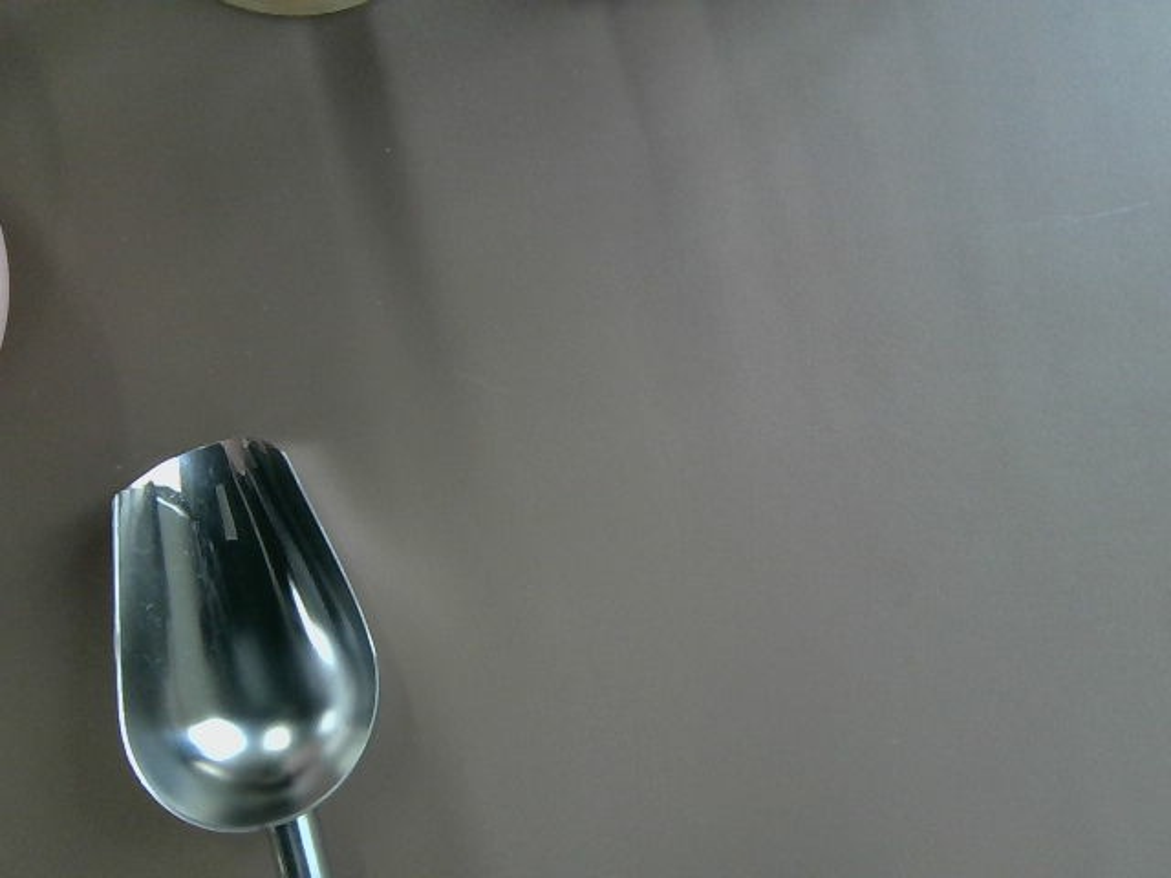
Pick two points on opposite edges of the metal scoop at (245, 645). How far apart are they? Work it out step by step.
Actual size ≈ 14.8 cm
Edge pixels: (242, 439), (249, 829)
Size in the image = √((249 − 242)² + (829 − 439)²) = 390 px
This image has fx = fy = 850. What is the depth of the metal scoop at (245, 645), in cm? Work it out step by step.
Distance = focal length × actual size / size in the image = 850 × 14.8 / 390 = 32.3 cm
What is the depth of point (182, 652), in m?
0.323
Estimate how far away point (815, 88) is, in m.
0.363
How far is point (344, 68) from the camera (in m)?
0.354
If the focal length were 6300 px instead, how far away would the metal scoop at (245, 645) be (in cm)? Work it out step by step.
Distance = focal length × actual size / size in the image = 6300 × 14.8 / 390 = 239.1 cm
